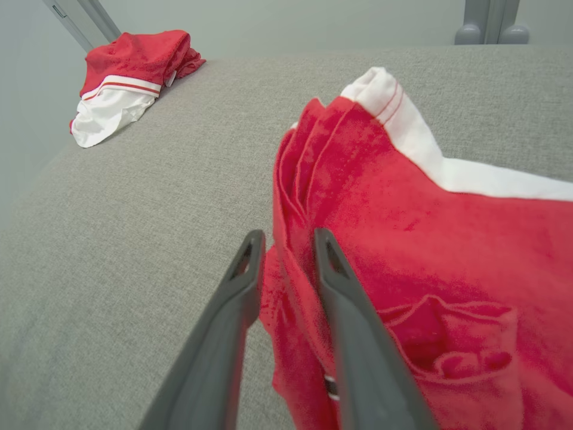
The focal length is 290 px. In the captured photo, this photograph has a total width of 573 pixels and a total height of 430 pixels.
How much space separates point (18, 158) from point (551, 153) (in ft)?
3.674

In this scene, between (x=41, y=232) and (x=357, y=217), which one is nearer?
(x=357, y=217)

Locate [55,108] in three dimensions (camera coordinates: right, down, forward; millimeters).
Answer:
(-691, -320, 843)

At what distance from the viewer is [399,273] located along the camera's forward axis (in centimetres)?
12.7

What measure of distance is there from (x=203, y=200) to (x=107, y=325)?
11.6 centimetres

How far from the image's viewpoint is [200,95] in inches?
14.12

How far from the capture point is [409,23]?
0.533 metres

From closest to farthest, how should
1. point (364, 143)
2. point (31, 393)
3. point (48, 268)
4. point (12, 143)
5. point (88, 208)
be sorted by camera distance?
point (364, 143), point (31, 393), point (48, 268), point (88, 208), point (12, 143)

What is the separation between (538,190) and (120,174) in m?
0.347

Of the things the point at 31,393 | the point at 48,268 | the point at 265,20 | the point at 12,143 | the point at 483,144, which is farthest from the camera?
the point at 12,143

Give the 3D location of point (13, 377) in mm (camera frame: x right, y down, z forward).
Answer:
(-226, 135, 228)

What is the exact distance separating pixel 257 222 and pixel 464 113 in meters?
0.165

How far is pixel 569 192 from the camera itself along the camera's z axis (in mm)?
135

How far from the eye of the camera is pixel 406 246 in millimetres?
133

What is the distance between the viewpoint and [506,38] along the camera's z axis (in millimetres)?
466

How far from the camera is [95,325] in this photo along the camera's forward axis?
214 mm

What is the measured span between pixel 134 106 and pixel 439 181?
37.5cm

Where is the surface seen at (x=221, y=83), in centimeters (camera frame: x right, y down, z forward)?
(-8.0, -16.4, 36.4)

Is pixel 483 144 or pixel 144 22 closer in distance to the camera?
pixel 483 144

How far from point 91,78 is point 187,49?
15.0 cm

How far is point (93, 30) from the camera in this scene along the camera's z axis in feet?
2.879

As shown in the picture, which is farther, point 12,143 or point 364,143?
point 12,143

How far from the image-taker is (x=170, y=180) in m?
0.273
